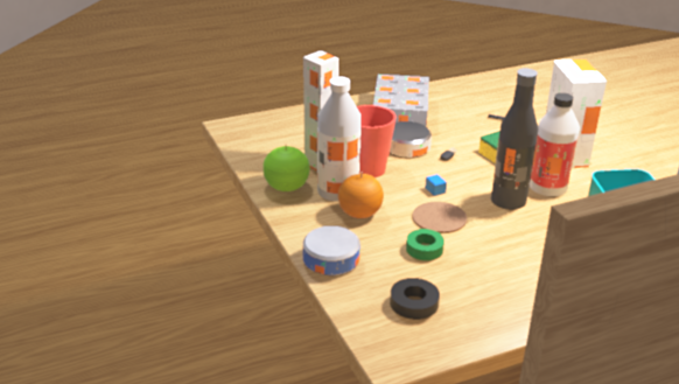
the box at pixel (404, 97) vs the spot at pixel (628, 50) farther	The spot at pixel (628, 50).
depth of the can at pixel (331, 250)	123 centimetres.
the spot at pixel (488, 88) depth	179 centimetres.
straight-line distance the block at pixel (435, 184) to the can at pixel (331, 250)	27 centimetres.
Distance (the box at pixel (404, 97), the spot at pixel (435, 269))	47 centimetres.
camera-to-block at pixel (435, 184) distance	141 centimetres.
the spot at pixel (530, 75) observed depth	128 centimetres.
